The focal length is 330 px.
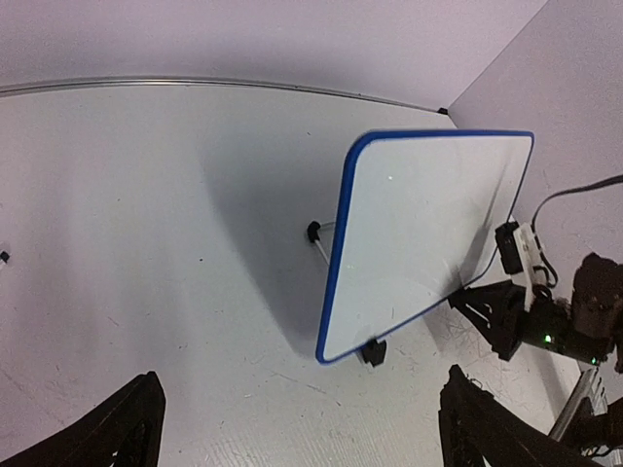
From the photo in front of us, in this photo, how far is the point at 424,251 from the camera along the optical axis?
301 millimetres

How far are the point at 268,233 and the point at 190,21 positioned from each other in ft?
1.03

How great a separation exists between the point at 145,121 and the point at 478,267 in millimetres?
472

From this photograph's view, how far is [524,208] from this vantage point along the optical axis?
64.5cm

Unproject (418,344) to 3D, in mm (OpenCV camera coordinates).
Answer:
(138, 141, 367)

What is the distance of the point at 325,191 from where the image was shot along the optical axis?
428 millimetres

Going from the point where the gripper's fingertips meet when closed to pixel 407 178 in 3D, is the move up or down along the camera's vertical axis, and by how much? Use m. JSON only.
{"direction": "up", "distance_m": 0.088}

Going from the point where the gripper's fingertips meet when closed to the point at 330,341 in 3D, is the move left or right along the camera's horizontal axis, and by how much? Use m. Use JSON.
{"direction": "right", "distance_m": 0.023}

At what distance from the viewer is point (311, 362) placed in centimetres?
30.4

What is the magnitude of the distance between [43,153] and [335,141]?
401 millimetres

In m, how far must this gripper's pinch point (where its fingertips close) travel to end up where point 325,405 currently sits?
0.23

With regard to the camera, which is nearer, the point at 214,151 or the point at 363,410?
the point at 363,410

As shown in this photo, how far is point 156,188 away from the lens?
0.33 m

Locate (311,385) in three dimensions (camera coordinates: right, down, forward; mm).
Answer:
(7, 150, 291)

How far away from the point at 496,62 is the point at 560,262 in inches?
19.43

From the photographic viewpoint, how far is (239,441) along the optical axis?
23.9cm

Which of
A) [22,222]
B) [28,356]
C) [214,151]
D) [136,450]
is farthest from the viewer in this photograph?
[214,151]

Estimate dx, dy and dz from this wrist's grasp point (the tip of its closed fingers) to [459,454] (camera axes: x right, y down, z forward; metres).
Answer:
(0.048, 0.018, -0.017)

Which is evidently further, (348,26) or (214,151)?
(348,26)

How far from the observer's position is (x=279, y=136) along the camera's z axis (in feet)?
1.47

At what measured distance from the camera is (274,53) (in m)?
0.48

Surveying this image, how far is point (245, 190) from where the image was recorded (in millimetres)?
376

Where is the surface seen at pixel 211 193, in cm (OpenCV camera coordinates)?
(-10.1, -3.8, 35.6)

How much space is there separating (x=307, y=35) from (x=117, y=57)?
0.29 m

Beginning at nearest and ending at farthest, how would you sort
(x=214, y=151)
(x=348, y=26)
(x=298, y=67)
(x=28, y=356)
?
(x=28, y=356) → (x=214, y=151) → (x=348, y=26) → (x=298, y=67)

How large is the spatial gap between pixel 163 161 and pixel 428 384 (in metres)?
0.40

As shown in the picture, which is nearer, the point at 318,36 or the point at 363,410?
the point at 363,410
